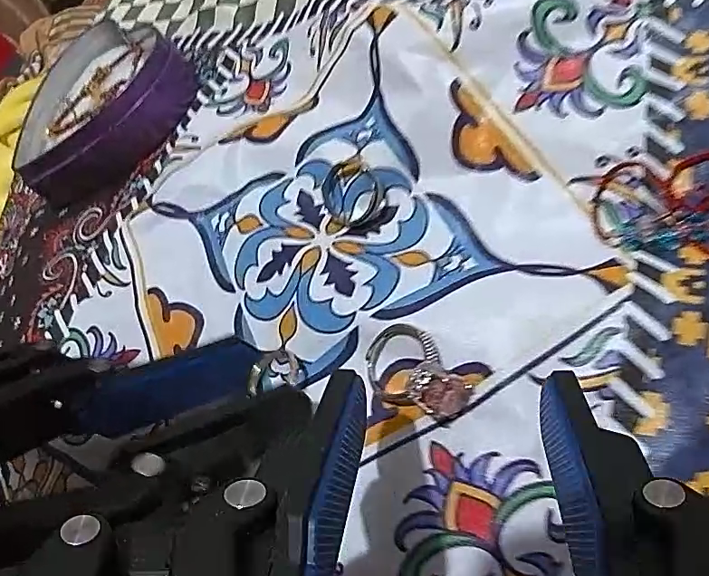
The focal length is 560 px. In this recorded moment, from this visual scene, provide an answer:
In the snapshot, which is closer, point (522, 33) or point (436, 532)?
point (436, 532)

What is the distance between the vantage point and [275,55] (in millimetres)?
239

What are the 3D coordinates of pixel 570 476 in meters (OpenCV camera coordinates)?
(0.037, 0.034, 0.089)

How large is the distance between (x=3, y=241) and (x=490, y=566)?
315 millimetres

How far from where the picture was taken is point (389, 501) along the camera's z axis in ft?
0.439

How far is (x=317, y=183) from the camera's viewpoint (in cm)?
19.2

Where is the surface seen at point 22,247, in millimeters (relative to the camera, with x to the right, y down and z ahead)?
(-174, -17, 253)

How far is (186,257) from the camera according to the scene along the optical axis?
198 mm

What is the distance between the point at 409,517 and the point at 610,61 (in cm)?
14.8

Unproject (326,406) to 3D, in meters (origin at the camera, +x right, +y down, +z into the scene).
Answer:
(-0.006, 0.022, 0.105)

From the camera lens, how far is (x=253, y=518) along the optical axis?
0.254 feet

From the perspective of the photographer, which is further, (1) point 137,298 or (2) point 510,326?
(1) point 137,298

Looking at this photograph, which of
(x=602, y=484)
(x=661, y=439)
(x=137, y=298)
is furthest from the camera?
(x=137, y=298)

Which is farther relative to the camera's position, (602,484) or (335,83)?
(335,83)

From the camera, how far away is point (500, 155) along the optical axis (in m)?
0.169

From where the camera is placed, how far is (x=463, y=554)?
12.2cm

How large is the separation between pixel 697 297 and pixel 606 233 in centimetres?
3.3

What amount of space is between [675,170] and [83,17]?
93.9 centimetres

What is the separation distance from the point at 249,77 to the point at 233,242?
96mm

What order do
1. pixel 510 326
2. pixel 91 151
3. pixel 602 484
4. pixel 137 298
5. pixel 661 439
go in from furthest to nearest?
pixel 91 151 → pixel 137 298 → pixel 510 326 → pixel 661 439 → pixel 602 484

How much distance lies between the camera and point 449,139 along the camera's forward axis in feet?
0.574

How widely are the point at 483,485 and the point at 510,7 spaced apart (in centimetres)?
14.8

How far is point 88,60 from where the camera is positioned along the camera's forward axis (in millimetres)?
278
